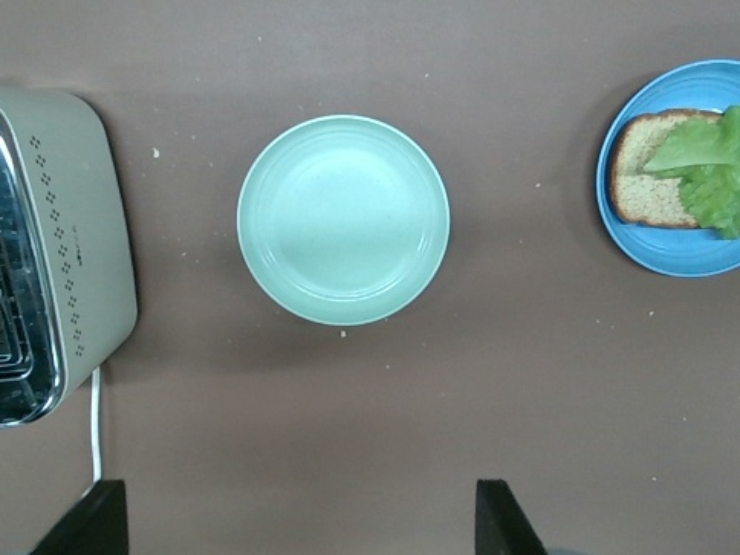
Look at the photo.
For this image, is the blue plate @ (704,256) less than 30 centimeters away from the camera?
no
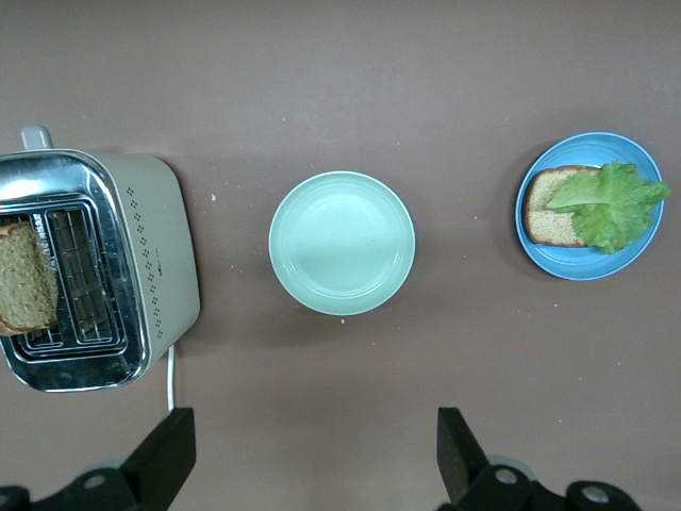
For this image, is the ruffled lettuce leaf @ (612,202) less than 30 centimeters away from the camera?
no
